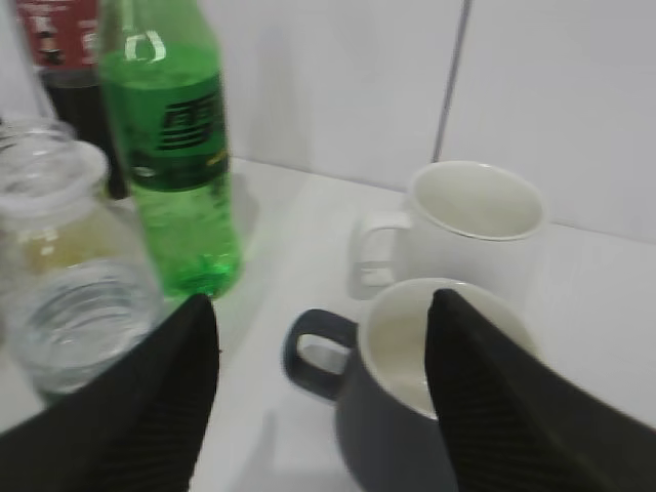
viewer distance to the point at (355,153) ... 44.1 cm
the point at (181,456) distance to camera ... 9.6 cm
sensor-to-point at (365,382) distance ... 20.3 cm
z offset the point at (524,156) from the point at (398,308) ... 15.7 cm
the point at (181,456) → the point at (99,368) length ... 10.6 cm
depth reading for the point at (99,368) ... 18.6 cm
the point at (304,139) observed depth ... 44.8 cm
